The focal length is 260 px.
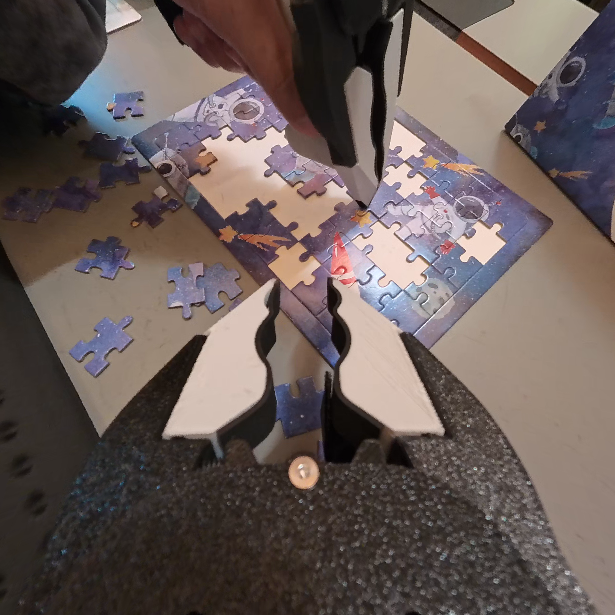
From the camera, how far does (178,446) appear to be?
6.0cm

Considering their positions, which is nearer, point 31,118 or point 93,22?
point 93,22

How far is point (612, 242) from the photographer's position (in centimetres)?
20.7

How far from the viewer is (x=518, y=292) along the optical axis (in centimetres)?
19.2

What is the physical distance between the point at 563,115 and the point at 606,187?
66 mm

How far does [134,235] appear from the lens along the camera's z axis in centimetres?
20.1

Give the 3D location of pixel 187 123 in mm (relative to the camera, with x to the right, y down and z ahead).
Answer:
(-110, -169, 237)

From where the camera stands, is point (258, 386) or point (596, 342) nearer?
point (258, 386)

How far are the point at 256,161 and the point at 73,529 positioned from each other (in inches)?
9.70

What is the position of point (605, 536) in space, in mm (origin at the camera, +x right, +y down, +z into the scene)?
(169, 130, 147)

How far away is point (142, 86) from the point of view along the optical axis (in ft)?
0.822

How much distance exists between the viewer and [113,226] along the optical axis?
0.203 m

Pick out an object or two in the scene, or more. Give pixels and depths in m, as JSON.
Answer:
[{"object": "grey sleeve", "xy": [43, 43], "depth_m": 0.159}, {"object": "dark blue box", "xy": [572, 139], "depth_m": 0.204}, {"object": "beige tabletop", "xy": [519, 349], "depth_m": 0.179}]

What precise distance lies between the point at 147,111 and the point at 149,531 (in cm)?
32.1

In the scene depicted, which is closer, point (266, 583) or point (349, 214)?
point (266, 583)

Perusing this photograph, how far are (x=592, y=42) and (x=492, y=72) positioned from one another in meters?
0.106

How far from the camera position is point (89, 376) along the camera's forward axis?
6.64 inches

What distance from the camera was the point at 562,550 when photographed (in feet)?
0.473
